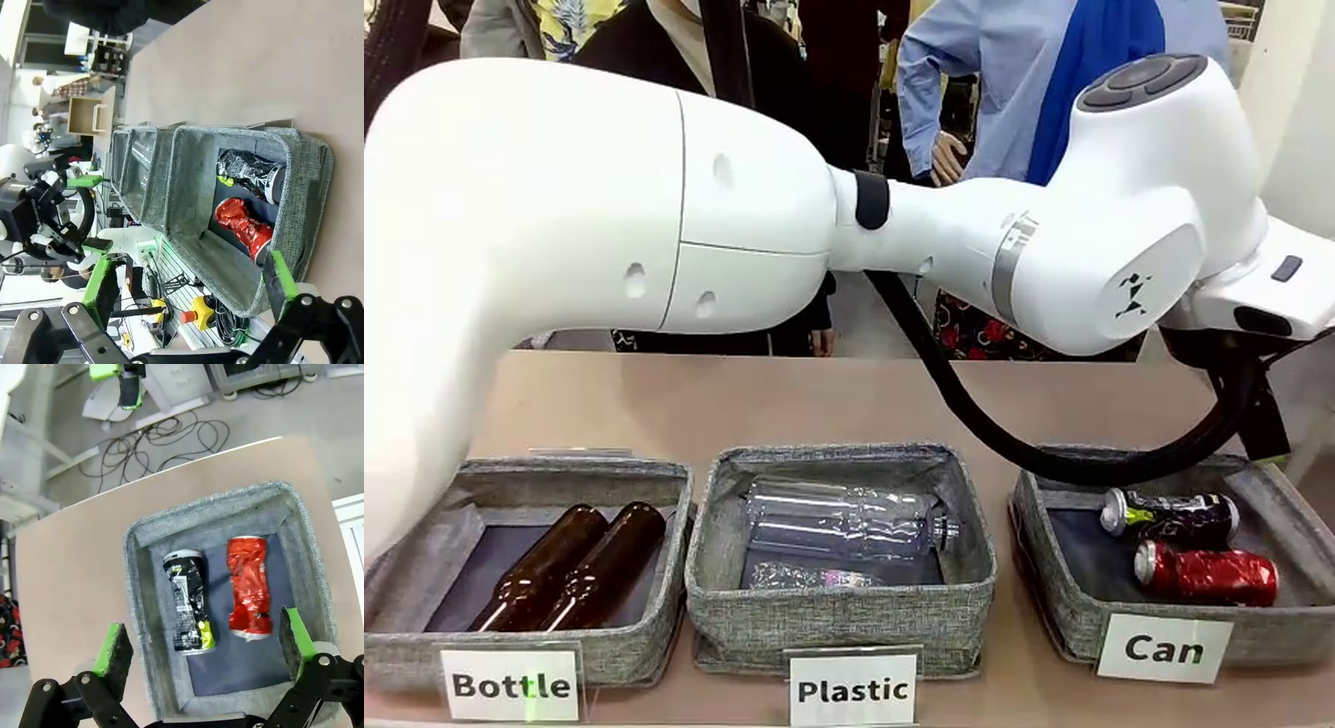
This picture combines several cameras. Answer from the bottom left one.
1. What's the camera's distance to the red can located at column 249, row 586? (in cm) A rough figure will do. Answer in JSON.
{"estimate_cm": 32}
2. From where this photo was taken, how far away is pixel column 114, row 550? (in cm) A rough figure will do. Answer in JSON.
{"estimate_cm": 44}
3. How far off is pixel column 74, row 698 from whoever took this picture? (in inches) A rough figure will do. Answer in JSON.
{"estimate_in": 4}
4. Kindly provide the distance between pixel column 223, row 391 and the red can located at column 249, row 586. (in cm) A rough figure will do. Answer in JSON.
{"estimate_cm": 140}
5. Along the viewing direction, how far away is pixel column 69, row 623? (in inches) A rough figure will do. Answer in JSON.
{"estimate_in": 18}
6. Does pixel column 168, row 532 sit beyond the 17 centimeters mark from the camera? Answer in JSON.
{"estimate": true}
